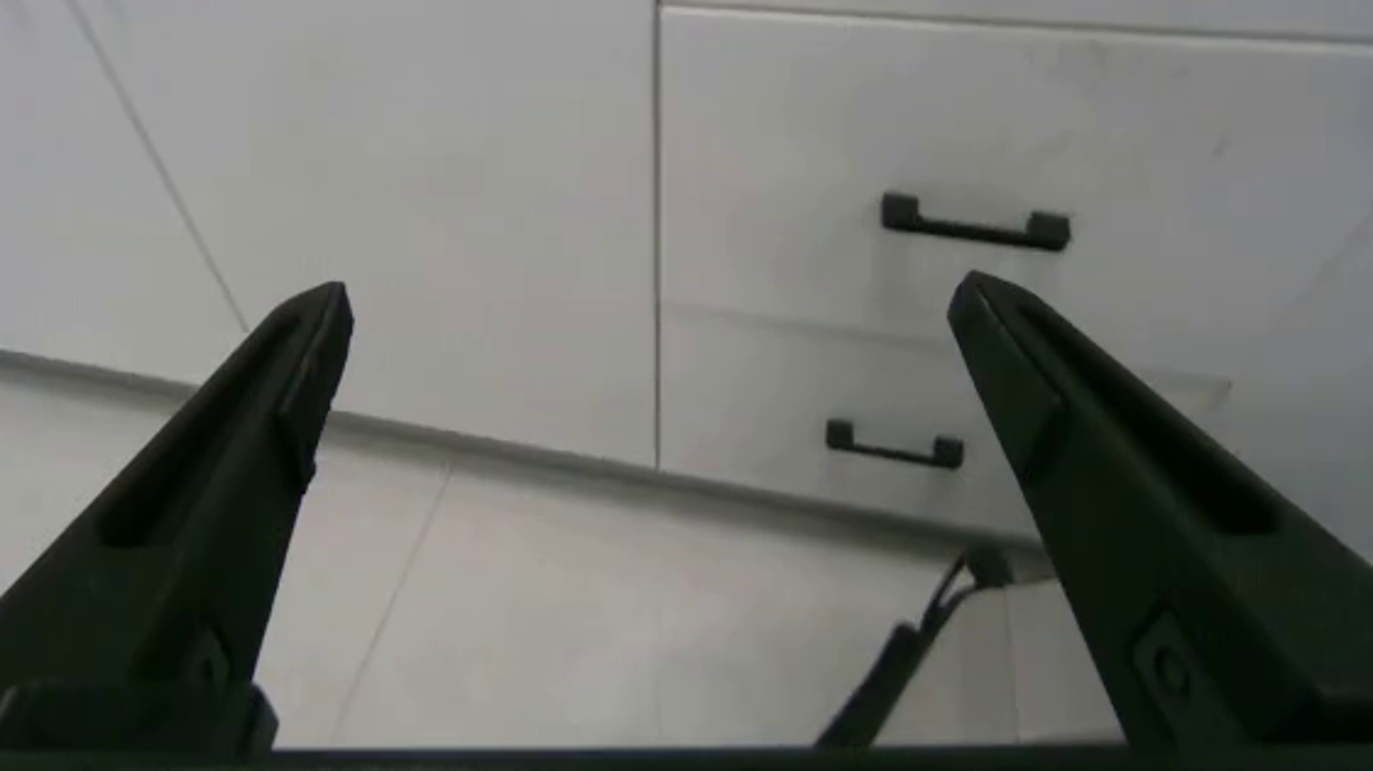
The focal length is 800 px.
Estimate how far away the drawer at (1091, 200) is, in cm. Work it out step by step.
Physical span ≈ 36.1 cm
Edges: (662, 175), (1361, 216)
Apparent span = √((1361 − 662)² + (216 − 175)²) = 700 px
Depth = focal length × physical span / apparent span = 800 × 36.1 / 700 = 41.3 cm
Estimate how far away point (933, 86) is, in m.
0.405
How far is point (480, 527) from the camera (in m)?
0.741
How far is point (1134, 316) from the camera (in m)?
0.472
